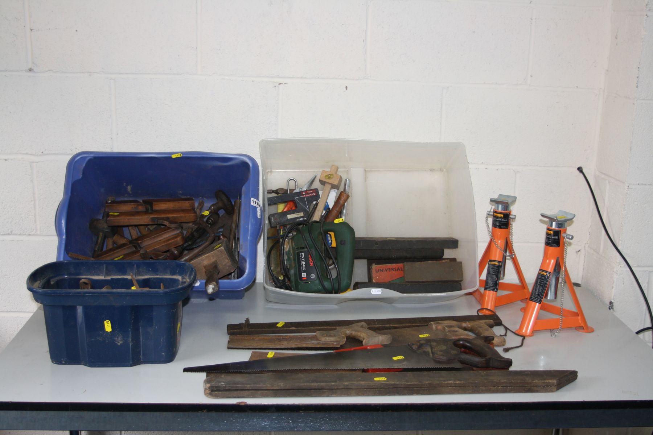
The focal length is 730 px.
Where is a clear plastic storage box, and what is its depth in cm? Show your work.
Pixel: (383, 203)
Opposite edges: (264, 172), (475, 226)
Span in the image = sqrt((475 - 264)^2 + (226 - 172)^2) = 218 px
Physical span: about 59.2 cm
Distance = focal length * physical span / span in the image = 730 * 59.2 / 218 = 198.2 cm
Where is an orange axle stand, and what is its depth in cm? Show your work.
Pixel: (551, 282)
Opposite edges: (550, 328), (560, 210)
Span in the image = sqrt((560 - 550)^2 + (328 - 210)^2) = 118 px
Physical span: about 28.7 cm
Distance = focal length * physical span / span in the image = 730 * 28.7 / 118 = 177.6 cm
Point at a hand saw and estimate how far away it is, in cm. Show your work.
Pixel: (382, 357)
Opposite edges: (183, 369), (510, 359)
Span in the image = sqrt((510 - 183)^2 + (369 - 359)^2) = 327 px
Physical span: about 70.5 cm
Distance = focal length * physical span / span in the image = 730 * 70.5 / 327 = 157.4 cm
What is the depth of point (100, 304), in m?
1.532
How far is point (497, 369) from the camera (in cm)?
157.2
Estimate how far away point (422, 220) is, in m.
1.998
